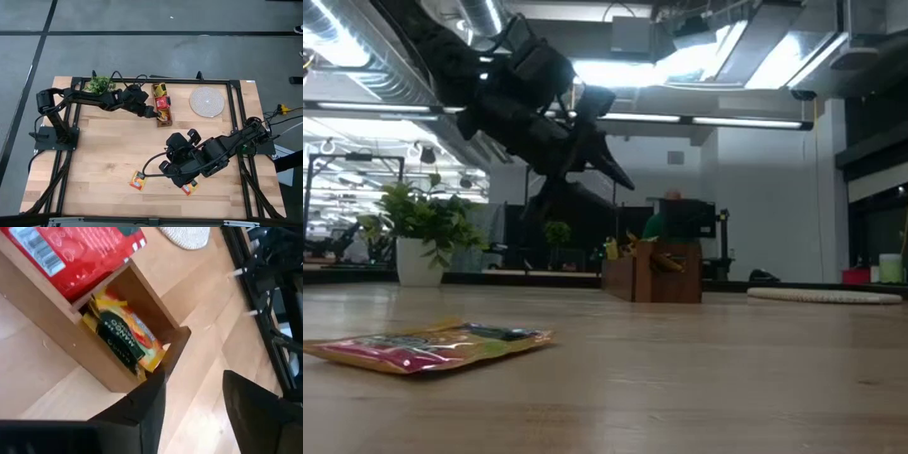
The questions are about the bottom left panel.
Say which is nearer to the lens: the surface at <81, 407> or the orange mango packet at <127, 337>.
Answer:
orange mango packet at <127, 337>
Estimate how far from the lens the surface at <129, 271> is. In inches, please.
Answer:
7.0
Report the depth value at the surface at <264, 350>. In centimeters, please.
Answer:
51.4
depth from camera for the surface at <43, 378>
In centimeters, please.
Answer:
16.2
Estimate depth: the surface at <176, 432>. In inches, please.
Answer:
9.8
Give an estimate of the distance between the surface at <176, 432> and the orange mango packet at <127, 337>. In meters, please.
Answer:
0.163
